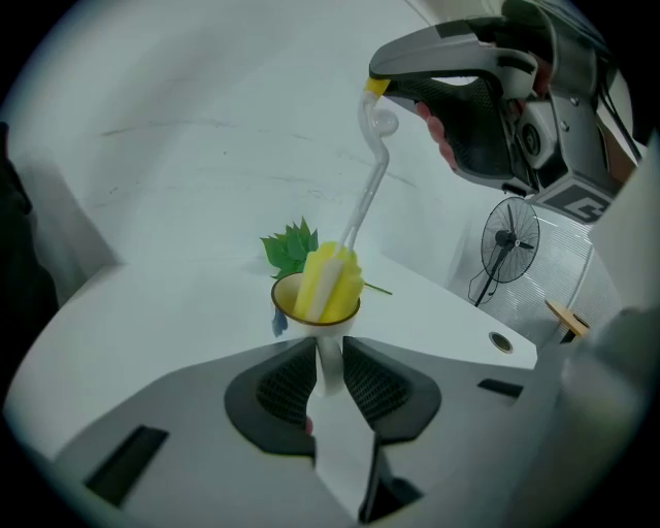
Q: For my depth test, please say which of pixel <380, 361> and pixel <224, 265> is the farther object.
A: Pixel <224, 265>
Q: Where in the image can you see the cup?
A: <328, 356>
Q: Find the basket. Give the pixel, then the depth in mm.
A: Can't see any basket
